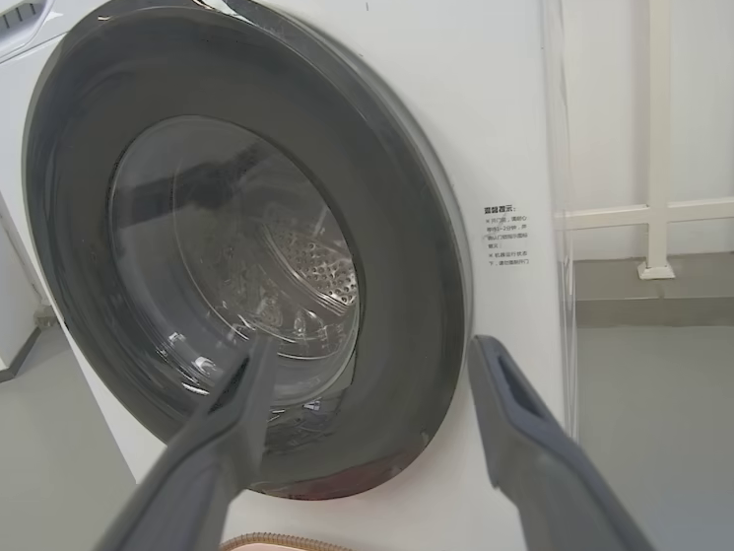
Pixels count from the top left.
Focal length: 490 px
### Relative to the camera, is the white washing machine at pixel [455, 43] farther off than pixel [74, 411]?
No.

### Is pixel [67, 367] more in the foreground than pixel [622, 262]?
No.

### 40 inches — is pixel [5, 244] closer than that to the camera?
No.

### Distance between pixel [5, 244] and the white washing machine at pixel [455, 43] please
77.8 inches.

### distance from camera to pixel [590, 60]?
37.3 inches.

